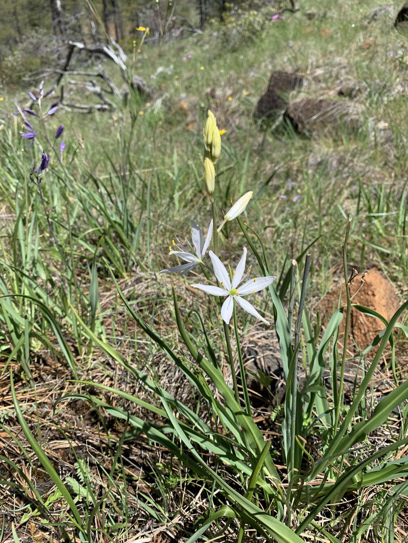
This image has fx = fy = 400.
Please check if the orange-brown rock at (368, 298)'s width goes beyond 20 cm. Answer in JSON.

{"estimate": false}

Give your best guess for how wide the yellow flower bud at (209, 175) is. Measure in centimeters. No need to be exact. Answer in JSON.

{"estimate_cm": 1}

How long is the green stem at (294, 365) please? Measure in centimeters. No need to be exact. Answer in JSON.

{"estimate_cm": 21}

